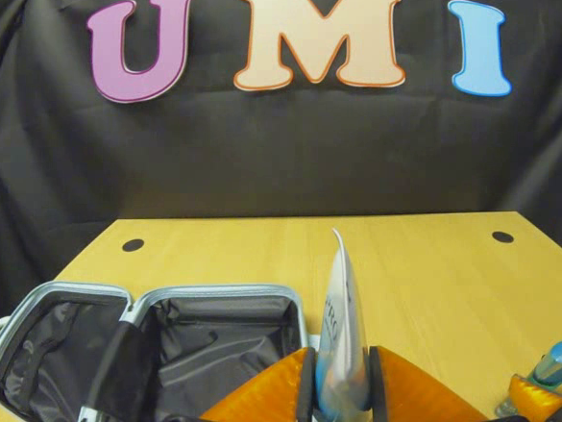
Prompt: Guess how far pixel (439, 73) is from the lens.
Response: Depth: 21.8 in.

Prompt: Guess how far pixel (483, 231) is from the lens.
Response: Depth: 23.7 in.

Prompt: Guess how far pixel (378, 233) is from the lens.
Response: Depth: 25.4 in.

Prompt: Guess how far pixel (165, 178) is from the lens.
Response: Depth: 28.5 in.

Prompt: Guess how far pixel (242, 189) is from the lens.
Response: Depth: 28.7 in.

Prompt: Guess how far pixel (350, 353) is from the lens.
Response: Depth: 3.6 in.

